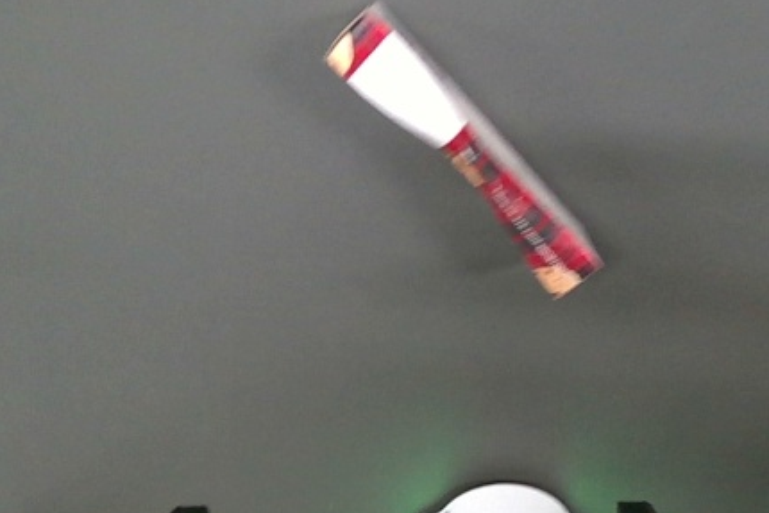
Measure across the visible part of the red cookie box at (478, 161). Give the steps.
Actual size ≈ 25.1 cm
Endpoints: (348, 27), (589, 274)
Size in the image = √((589 - 348)² + (274 - 27)²) = 345 px
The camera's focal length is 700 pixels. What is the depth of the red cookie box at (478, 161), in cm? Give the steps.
Depth = focal length × actual size / size in the image = 700 × 25.1 / 345 = 50.9 cm
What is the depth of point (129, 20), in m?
0.494
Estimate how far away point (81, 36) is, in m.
0.501
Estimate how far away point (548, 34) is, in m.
0.493
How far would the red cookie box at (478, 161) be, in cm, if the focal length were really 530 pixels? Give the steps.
Depth = focal length × actual size / size in the image = 530 × 25.1 / 345 = 38.6 cm
